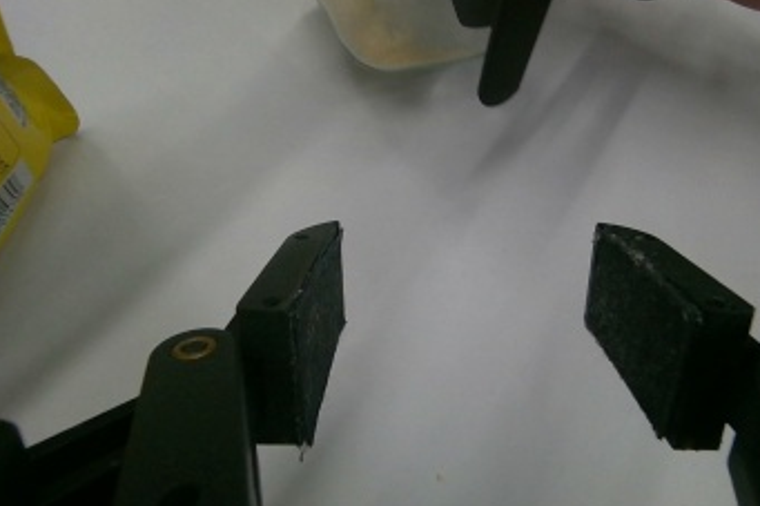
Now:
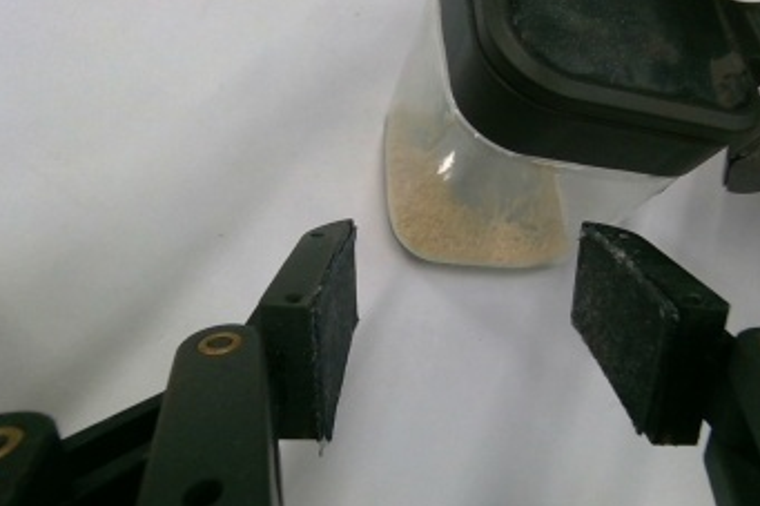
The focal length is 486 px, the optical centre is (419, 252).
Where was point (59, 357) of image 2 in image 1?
[168, 222]
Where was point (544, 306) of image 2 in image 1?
[564, 231]
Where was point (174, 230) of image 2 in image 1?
[258, 137]
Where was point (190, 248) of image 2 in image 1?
[270, 152]
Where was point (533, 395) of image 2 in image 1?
[549, 301]
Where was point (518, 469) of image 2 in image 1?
[531, 356]
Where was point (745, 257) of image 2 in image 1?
[755, 213]
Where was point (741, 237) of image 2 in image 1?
[752, 196]
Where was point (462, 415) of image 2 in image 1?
[486, 308]
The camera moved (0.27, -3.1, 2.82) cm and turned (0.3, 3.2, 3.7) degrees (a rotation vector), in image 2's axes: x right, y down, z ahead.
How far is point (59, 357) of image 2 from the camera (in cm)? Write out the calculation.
In image 1: (168, 222)
Lens distortion: small
Without the rotation = (168, 222) rotated by (-0.3, -3.2, -3.7) degrees = (131, 241)
Disparity in y = 241 - 357 = -116 px
Pixels from centre = 241 - 252 = -11 px
Depth = (focal length * move down - pixels from centre * move ahead) / disparity = (486 * (-3.1) - (-11) * 2.82) / (-116) = (-1506.6 - (-31.02)) / (-116) = -1475.58 / (-116) = 12.7 cm
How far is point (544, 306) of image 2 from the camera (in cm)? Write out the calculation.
In image 1: (564, 231)
Lens distortion: small
Without the rotation = (564, 231) rotated by (-0.3, -3.2, -3.7) degrees = (533, 226)
Disparity in y = 226 - 306 = -80 px
Pixels from centre = 226 - 252 = -26 px
Depth = (focal length * move down - pixels from centre * move ahead) / disparity = (486 * (-3.1) - (-26) * 2.82) / (-80) = (-1506.6 - (-73.32)) / (-80) = -1433.28 / (-80) = 17.9 cm
